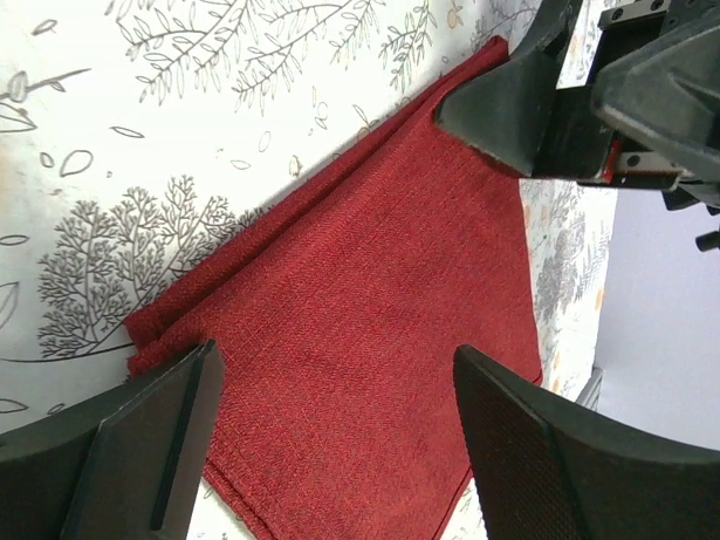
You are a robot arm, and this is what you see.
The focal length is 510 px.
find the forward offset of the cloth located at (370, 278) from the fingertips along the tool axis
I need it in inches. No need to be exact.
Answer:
2 in
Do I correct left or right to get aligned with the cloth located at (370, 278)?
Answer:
right
